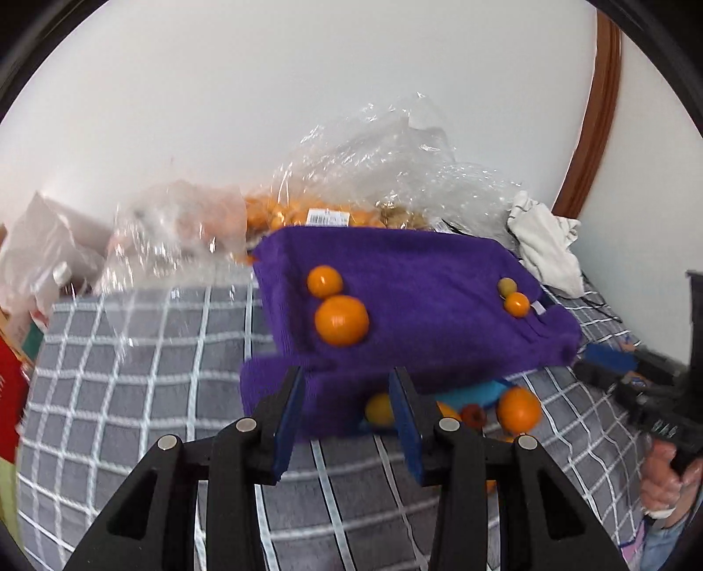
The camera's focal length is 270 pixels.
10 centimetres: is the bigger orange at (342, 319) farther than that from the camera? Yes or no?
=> yes
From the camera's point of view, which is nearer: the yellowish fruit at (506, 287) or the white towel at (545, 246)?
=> The yellowish fruit sits closer.
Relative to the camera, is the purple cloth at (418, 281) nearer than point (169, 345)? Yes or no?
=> no
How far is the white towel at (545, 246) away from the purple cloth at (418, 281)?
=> About 26.7 centimetres, straight-line.
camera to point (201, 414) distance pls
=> Approximately 15.8 centimetres.
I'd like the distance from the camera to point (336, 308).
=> It's 20.9 centimetres away.
